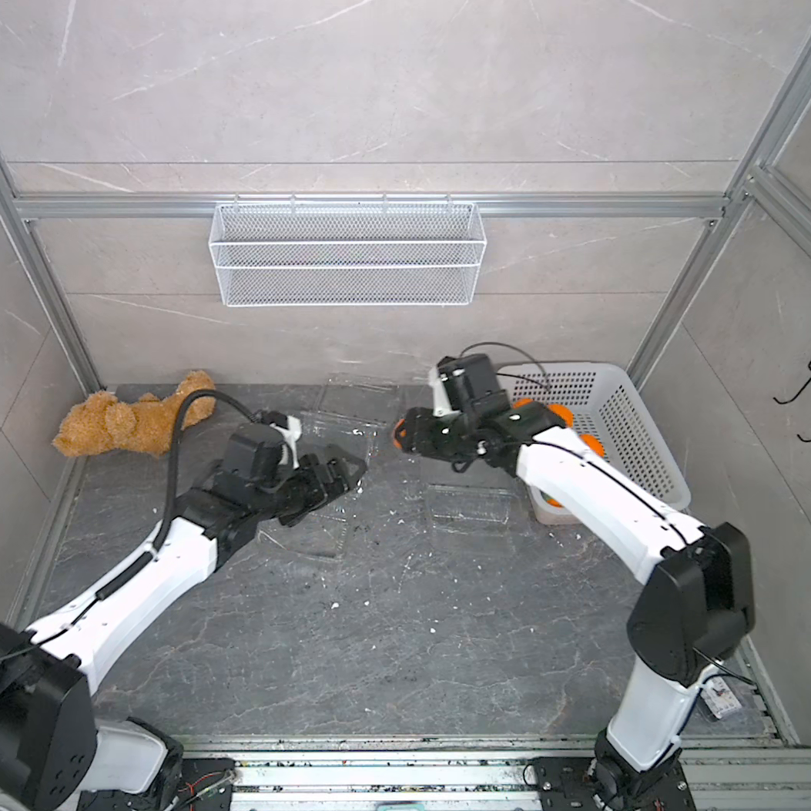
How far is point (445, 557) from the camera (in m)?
0.97
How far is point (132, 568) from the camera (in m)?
0.51
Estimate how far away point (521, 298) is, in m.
1.09
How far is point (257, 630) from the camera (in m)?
0.89
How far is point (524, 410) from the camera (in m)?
0.64
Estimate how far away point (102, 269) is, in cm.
104.5
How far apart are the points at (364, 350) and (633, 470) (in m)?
0.57
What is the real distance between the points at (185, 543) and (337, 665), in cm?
41.7
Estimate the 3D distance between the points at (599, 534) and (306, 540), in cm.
55.2
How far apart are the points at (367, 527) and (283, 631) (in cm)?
23.5
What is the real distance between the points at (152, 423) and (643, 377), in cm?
103.5
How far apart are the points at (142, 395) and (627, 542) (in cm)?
97.0
